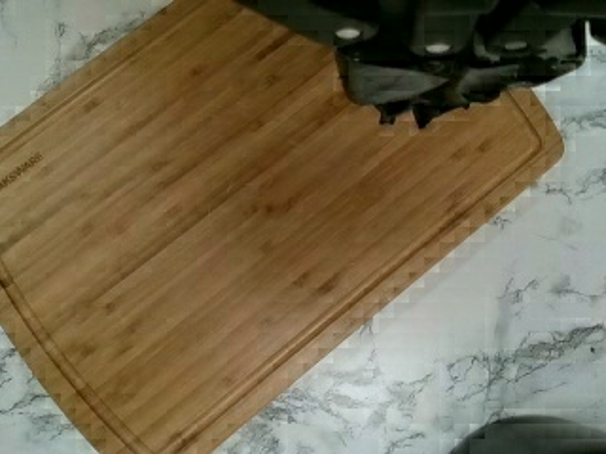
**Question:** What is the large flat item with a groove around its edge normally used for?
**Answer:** It is normally used as a surface for cutting and chopping food.

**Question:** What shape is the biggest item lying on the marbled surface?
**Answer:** It is a rectangle with rounded corners.

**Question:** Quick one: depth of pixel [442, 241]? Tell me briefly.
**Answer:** Pixel [442, 241] has a depth from the camera of 435 millimetres.

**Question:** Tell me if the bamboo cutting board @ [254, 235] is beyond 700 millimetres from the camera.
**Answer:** No.

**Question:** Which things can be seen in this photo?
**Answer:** A wooden cutting board, a marble-patterned surface, part of a black gripper at the top and a dark curved object at the bottom edge are in view.

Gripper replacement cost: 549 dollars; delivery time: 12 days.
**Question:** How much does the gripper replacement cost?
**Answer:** The gripper replacement costs 549 dollars.

